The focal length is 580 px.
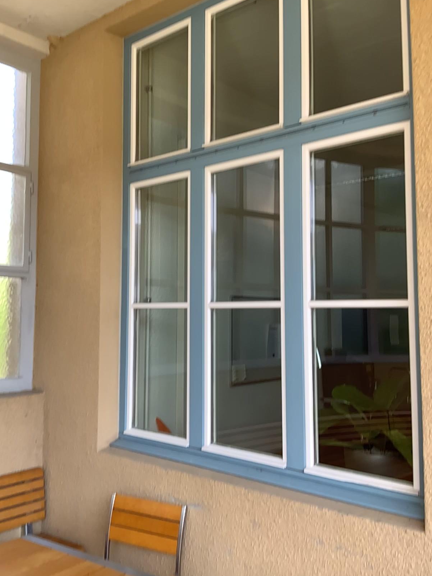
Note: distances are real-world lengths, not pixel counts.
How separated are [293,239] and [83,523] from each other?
82.8 inches

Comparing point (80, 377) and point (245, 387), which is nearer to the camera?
point (80, 377)

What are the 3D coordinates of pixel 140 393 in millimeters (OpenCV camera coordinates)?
(-490, 679, 3744)

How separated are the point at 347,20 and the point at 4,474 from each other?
3418 mm

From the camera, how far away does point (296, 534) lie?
8.18ft

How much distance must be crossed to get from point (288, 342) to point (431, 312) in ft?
2.47

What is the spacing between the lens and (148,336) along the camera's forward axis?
12.3 ft

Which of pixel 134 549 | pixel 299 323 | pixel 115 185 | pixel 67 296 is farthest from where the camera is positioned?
pixel 67 296

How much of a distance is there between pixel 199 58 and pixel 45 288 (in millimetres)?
1730

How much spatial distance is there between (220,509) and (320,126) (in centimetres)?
185

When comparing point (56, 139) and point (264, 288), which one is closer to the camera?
point (56, 139)

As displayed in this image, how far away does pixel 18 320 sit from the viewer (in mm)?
3882

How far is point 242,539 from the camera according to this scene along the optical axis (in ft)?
8.75

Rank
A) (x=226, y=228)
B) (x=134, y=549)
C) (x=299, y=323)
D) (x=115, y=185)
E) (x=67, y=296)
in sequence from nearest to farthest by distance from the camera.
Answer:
(x=299, y=323) < (x=134, y=549) < (x=115, y=185) < (x=67, y=296) < (x=226, y=228)

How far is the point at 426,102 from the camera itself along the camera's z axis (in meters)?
2.16

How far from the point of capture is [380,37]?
143 inches

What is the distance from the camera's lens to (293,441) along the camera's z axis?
2748 mm

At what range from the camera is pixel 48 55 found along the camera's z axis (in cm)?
389

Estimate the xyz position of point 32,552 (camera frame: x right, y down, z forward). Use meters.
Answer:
(-0.77, 1.11, 2.47)

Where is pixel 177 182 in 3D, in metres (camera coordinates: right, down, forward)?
(-0.25, -0.69, 3.74)

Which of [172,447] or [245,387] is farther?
[245,387]

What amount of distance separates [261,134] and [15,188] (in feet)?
6.71

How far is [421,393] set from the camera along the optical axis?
2.13m
